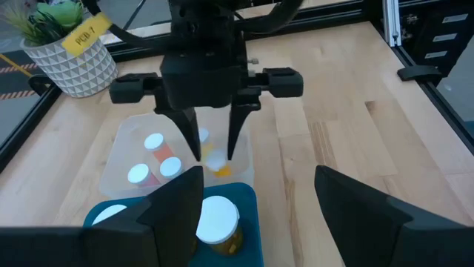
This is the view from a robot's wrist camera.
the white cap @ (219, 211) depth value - 23.0 centimetres
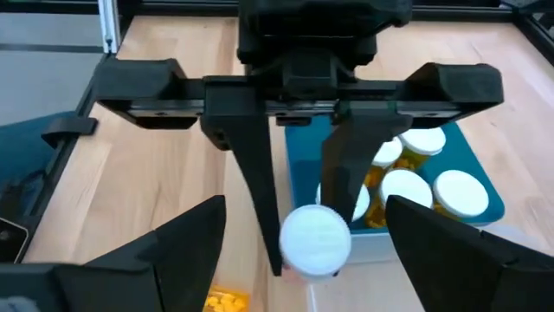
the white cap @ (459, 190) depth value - 24.7 centimetres
